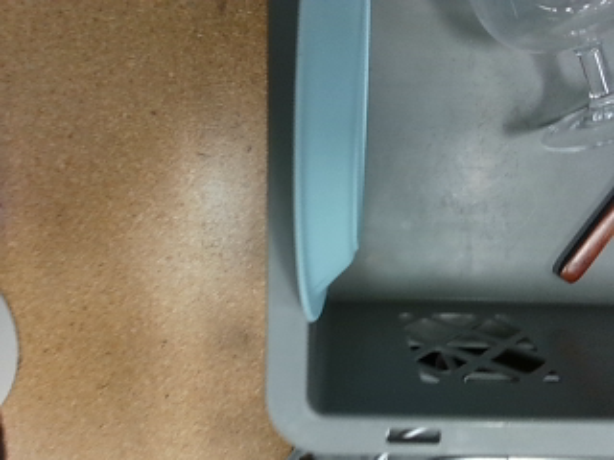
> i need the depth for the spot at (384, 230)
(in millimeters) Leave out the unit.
327
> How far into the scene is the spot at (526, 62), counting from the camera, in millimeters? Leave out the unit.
309
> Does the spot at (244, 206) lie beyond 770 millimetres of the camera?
Nope.
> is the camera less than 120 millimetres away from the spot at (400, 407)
Nope.
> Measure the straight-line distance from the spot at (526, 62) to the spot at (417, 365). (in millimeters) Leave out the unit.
169
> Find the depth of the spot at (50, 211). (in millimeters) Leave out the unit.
371
